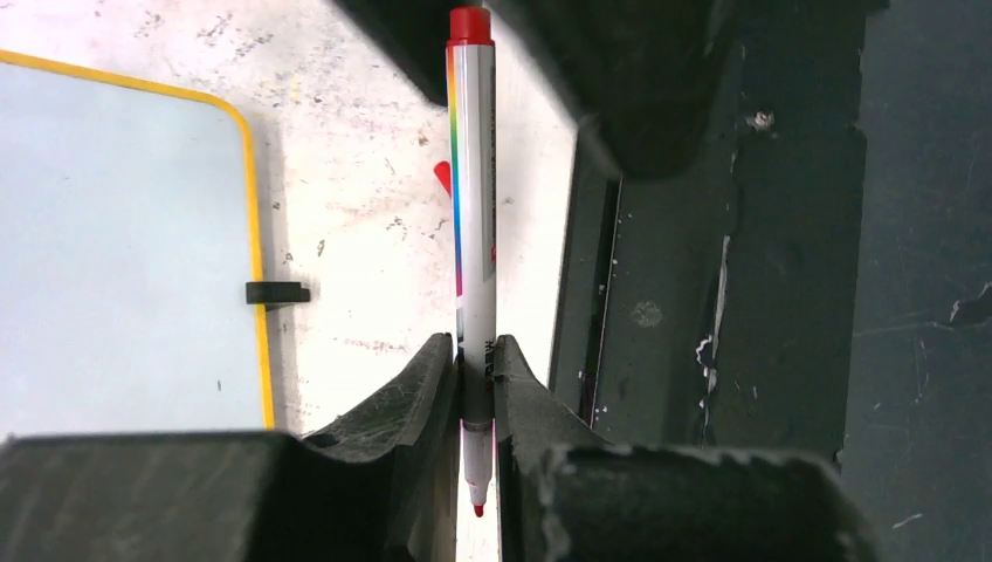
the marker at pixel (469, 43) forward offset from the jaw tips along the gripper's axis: 2.5 cm.
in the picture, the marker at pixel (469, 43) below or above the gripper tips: Above.
